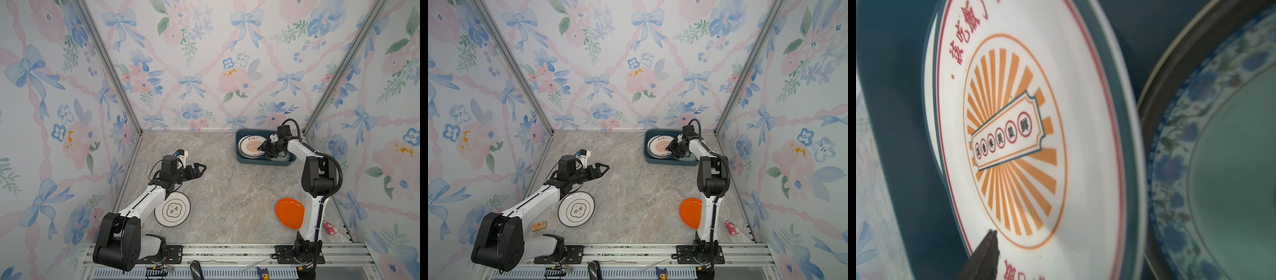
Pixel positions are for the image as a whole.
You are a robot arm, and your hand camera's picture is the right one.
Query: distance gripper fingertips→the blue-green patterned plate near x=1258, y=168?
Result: 9.2 centimeters
